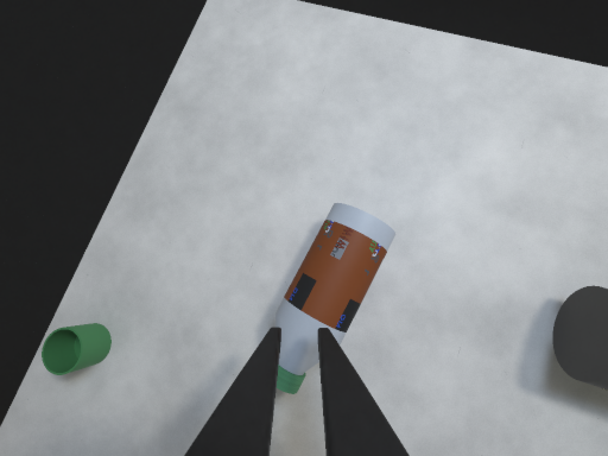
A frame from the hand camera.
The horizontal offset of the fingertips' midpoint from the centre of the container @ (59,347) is 8.0 inches.
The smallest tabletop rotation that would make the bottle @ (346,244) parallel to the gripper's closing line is 62 degrees.
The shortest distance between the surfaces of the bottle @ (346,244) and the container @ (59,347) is 5.8 inches.
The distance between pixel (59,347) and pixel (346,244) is 10.3 inches.
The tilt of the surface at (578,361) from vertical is 0 degrees.
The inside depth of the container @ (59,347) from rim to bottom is 1.2 inches.
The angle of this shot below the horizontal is 77 degrees.
